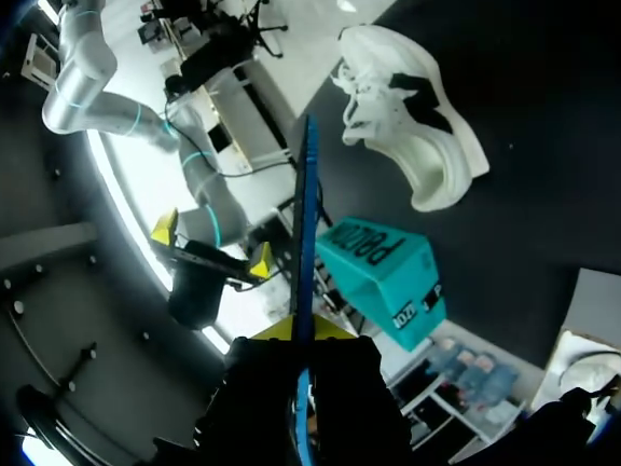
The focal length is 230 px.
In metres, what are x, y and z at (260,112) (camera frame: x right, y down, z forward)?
(-0.730, -1.770, 2.967)

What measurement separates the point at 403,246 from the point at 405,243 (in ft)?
0.04

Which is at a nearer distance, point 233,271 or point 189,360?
point 233,271

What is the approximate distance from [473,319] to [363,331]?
3.38 m

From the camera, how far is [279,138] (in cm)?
311.4

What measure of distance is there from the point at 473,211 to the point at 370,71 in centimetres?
26.4

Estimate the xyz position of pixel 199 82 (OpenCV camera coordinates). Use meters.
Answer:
(-0.900, -1.235, 1.408)

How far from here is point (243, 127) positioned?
9.625 feet

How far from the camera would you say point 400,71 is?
0.21 m

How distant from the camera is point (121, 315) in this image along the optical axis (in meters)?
2.16

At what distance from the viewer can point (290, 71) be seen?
1.80 meters

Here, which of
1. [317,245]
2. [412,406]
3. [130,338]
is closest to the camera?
[317,245]

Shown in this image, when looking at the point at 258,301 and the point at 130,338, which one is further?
the point at 258,301

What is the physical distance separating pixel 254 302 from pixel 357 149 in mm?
3233

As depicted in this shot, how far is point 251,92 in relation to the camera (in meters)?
2.86

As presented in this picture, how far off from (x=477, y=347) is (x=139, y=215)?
14.860 ft

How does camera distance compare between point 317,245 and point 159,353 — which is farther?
point 159,353

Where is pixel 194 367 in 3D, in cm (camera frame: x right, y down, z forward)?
(-178.8, 210.4, 276.6)

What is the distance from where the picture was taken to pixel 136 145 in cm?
241.6

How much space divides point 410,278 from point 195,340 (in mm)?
3329

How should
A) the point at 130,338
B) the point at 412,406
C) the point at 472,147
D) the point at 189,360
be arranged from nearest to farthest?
the point at 472,147 → the point at 412,406 → the point at 130,338 → the point at 189,360

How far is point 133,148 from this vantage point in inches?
94.85

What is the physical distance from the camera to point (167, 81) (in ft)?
4.00
